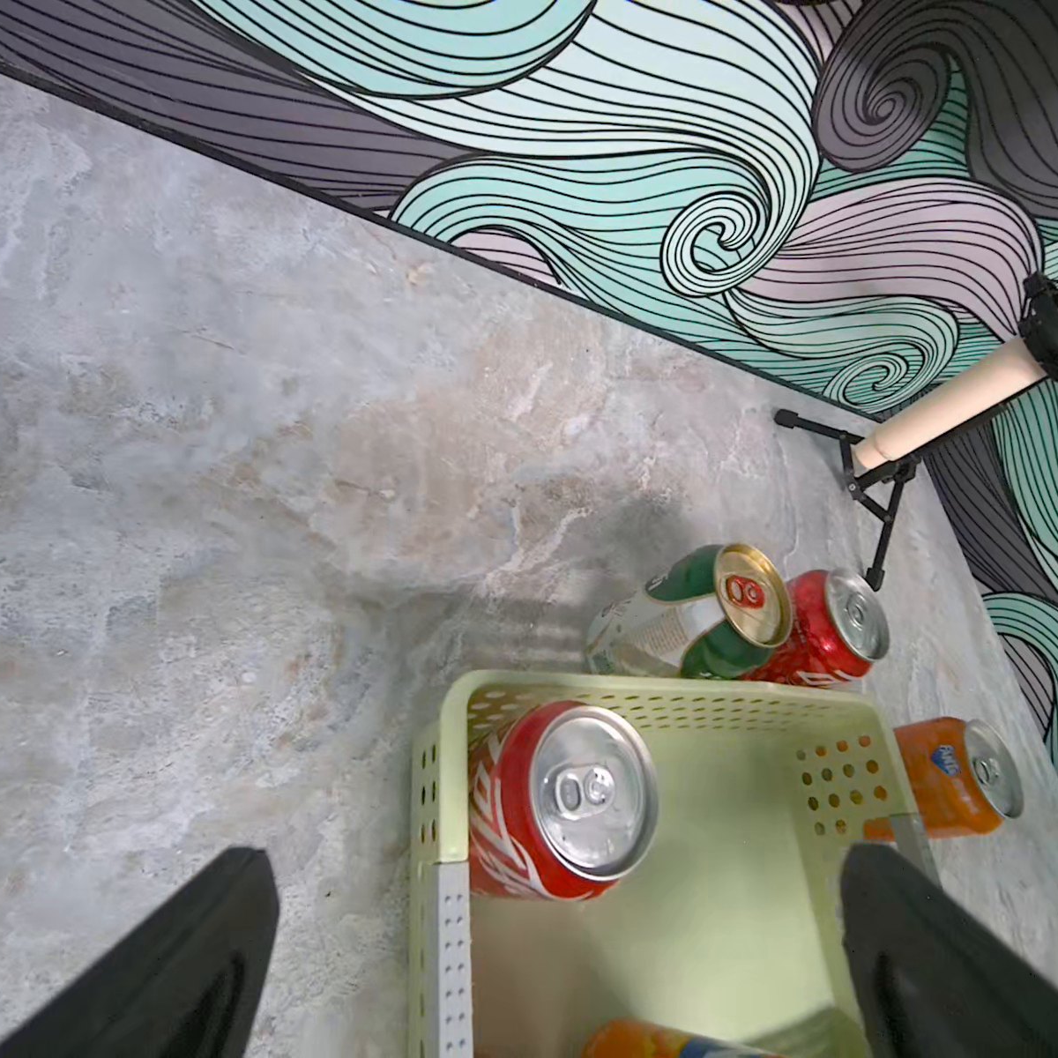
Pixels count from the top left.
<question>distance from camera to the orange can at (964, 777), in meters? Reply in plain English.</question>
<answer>In camera coordinates, the orange can at (964, 777) has a depth of 0.343 meters.</answer>
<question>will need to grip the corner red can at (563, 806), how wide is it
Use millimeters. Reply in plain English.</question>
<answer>The real width of the corner red can at (563, 806) is roughly 69 millimeters.</answer>
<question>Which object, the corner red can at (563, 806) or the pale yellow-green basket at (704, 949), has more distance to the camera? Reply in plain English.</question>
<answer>Between the corner red can at (563, 806) and the pale yellow-green basket at (704, 949), the more distant from the lens is the pale yellow-green basket.</answer>
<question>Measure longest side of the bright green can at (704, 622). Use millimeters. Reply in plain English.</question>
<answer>The span of the bright green can at (704, 622) along its longest direction is 101 millimeters.</answer>
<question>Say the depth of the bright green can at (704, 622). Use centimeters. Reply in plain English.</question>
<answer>The camera sees the bright green can at (704, 622) at a depth of 29.5 centimeters.</answer>
